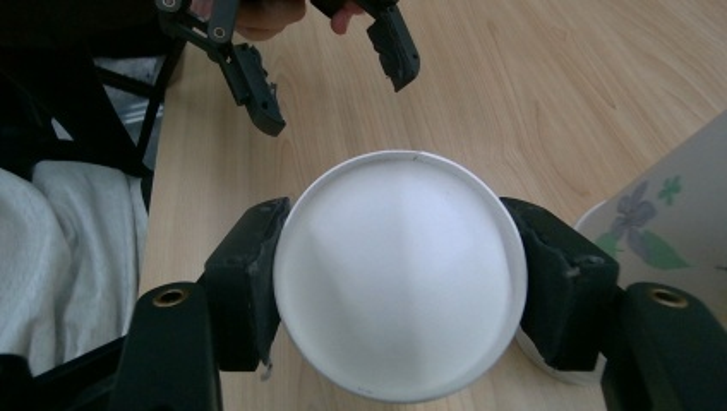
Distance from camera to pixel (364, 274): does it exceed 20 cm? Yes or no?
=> no
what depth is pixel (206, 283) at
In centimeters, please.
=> 6.9
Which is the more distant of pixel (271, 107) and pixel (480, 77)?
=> pixel (480, 77)
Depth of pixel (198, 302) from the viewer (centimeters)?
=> 6.5
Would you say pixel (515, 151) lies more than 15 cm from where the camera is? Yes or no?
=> yes
